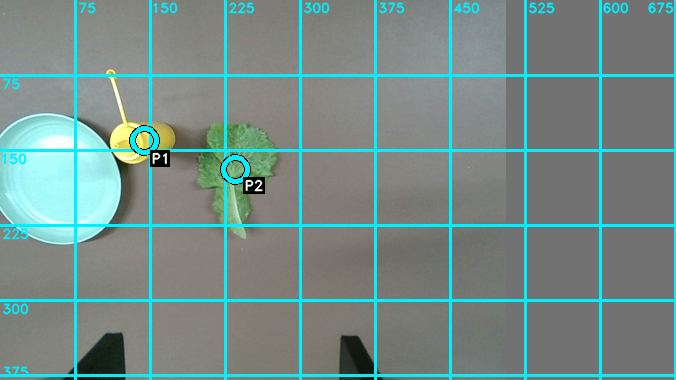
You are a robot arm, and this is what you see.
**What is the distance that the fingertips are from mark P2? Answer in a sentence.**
I'd put it at 408 mm.

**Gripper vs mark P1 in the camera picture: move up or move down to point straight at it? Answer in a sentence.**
Go up to aim at mark P1.

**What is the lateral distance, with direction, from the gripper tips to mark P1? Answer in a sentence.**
It comes to 119 mm to the left.

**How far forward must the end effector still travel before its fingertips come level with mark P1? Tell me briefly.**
Around 272 mm to go.

